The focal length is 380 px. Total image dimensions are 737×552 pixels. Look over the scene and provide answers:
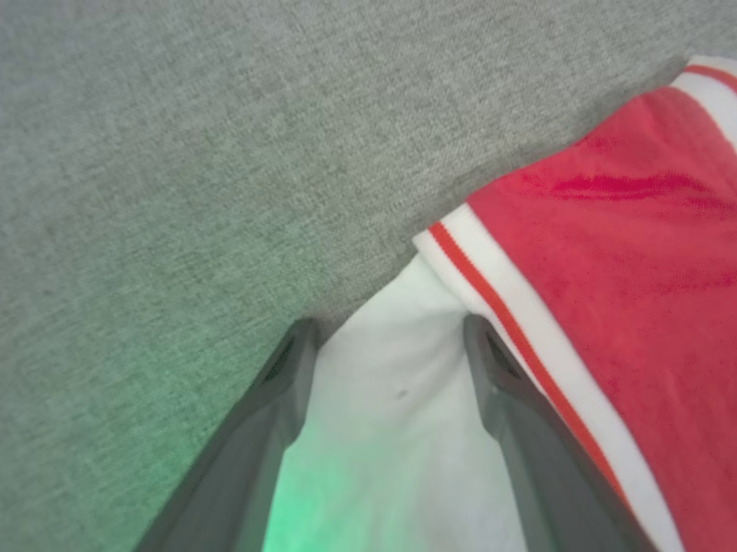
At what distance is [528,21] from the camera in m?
0.113

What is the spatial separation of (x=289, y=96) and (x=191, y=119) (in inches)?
1.13

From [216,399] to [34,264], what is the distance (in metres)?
0.064

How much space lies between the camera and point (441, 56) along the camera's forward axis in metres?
0.112

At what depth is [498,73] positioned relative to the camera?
0.112m

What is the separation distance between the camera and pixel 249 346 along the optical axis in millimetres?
114

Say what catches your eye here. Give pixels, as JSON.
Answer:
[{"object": "white sleeve", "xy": [392, 429]}]

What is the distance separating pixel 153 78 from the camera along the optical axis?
109mm

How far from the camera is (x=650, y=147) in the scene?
0.104 meters

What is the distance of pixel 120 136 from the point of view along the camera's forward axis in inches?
4.34

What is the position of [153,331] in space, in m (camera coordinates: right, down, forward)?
(-0.064, 0.017, 0.116)

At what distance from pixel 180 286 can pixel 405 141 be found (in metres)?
0.080

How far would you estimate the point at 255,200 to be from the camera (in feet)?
0.373

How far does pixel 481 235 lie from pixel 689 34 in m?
0.106

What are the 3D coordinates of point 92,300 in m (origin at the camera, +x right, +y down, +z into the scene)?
(-0.080, 0.007, 0.114)
